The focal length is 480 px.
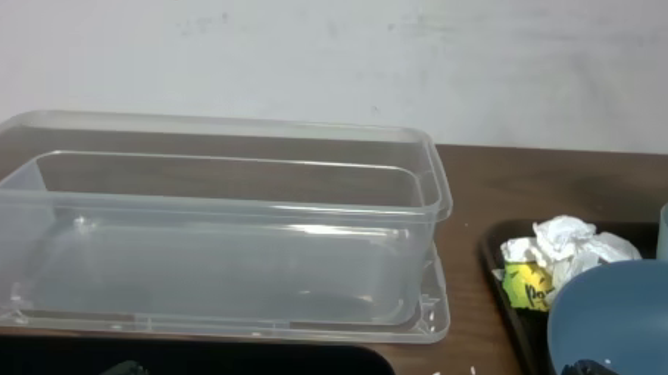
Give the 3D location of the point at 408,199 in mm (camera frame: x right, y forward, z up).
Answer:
(59, 374, -10)

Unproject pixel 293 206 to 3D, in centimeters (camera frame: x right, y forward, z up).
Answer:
(-2.3, 27.3, -1.1)

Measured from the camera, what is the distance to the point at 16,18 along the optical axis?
1.863ft

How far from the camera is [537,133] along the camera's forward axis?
61.0 cm

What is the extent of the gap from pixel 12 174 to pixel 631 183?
0.600 meters

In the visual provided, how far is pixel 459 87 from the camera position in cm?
58.6

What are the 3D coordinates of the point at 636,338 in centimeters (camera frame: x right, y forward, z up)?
(20.1, 30.1, -10.1)

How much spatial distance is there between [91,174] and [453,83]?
40.7cm

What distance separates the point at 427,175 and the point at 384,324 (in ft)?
0.349

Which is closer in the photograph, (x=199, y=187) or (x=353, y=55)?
(x=199, y=187)

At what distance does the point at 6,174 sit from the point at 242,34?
30.2 cm

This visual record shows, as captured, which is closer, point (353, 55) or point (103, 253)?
point (103, 253)

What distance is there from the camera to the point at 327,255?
0.952 ft

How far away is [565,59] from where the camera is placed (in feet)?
1.861

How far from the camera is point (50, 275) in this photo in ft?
1.016

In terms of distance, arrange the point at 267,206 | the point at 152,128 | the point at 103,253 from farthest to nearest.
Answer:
the point at 152,128 → the point at 103,253 → the point at 267,206

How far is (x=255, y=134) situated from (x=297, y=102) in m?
0.219

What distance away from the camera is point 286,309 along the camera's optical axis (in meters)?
0.317

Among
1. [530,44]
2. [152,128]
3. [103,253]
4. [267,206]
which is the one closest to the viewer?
[267,206]

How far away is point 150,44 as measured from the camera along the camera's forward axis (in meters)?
0.576

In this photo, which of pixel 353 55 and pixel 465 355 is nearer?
pixel 465 355

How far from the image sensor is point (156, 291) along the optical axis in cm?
31.2

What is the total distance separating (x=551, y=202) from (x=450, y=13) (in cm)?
23.9
